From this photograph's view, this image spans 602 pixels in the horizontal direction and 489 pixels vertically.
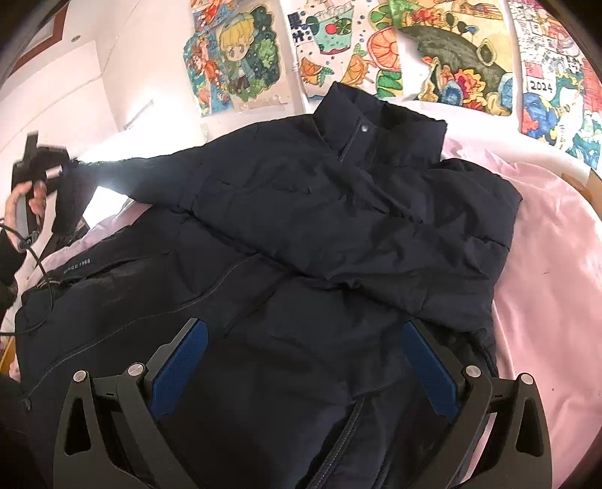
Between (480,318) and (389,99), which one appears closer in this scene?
(480,318)

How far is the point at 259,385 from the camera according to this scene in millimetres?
148

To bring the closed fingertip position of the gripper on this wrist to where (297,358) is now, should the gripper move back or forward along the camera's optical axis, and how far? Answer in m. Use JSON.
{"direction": "forward", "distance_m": 0.037}

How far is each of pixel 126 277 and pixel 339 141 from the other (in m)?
0.39

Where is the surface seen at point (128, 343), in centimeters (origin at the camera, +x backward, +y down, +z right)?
(-16.1, 8.5, -16.6)

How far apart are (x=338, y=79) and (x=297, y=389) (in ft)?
2.02

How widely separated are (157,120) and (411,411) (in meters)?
1.61

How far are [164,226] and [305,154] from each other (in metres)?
0.27

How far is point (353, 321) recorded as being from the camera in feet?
0.63

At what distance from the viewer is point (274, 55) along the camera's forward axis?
476mm

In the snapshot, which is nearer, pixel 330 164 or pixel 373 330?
pixel 373 330

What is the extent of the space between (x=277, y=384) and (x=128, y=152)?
2022 mm

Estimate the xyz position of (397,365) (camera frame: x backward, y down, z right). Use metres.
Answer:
(-0.156, 0.088, 0.074)

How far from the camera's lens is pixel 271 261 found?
264 mm

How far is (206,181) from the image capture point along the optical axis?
0.37 metres

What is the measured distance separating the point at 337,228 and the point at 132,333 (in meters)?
0.24

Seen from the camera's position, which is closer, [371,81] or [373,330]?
[373,330]

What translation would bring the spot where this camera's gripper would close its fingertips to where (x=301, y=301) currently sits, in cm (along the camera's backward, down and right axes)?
(-8.7, 0.9, -0.2)

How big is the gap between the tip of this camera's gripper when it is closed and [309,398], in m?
0.06

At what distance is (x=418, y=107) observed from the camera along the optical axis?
402 millimetres

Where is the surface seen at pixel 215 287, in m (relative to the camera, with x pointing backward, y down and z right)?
(-0.237, 0.037, -0.094)

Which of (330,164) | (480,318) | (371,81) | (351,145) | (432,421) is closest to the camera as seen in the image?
(432,421)

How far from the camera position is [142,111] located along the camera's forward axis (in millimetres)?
1055

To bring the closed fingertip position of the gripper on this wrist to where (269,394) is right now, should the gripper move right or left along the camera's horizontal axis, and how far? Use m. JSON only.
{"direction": "left", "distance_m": 0.024}

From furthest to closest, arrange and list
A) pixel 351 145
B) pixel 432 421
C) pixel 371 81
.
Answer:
pixel 371 81 → pixel 351 145 → pixel 432 421

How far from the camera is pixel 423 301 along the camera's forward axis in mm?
174

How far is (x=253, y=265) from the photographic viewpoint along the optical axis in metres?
0.26
